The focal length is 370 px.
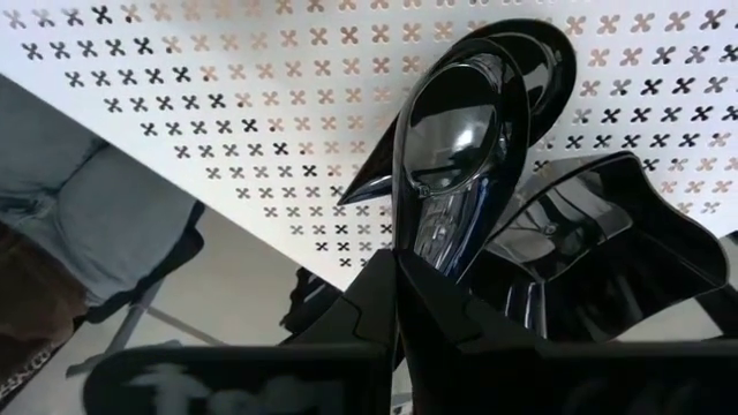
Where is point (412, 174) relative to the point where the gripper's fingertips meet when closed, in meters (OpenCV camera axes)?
(0.004, -0.029, 0.015)

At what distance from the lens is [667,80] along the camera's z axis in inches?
5.44

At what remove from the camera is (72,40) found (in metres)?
0.14

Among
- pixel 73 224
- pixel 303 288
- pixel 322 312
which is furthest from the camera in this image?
pixel 73 224

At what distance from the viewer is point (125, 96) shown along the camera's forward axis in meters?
0.15

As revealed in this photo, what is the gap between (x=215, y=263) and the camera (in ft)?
4.99

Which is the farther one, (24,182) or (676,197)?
(24,182)

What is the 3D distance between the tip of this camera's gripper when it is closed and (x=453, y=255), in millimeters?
26

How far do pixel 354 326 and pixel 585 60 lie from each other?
0.435ft

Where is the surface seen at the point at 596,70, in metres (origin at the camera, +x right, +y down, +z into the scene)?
(0.085, -0.050, 0.138)

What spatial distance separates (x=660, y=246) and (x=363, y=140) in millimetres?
133

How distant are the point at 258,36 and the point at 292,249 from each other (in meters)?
0.10

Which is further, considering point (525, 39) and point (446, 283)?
point (525, 39)

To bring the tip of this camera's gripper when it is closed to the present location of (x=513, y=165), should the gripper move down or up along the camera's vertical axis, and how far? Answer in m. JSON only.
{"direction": "up", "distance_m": 0.032}

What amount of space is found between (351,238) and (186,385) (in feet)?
0.52

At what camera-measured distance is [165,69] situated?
0.482 feet

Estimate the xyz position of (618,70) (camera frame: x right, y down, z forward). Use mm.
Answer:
(93, -50, 137)

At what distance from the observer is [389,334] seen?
0.06 meters

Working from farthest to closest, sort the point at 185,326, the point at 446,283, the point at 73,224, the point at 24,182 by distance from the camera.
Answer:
1. the point at 185,326
2. the point at 73,224
3. the point at 24,182
4. the point at 446,283

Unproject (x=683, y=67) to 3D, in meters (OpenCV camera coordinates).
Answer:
(0.116, -0.051, 0.135)

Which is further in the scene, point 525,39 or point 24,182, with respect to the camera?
point 24,182

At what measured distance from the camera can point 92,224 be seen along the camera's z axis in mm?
650

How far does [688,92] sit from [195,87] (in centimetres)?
19.2

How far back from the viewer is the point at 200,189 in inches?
7.05

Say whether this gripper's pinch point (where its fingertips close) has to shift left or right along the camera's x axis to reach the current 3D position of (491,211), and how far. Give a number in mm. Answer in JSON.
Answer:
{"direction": "right", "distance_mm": 32}

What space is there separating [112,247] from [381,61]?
0.73 m

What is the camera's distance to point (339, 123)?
15.6cm
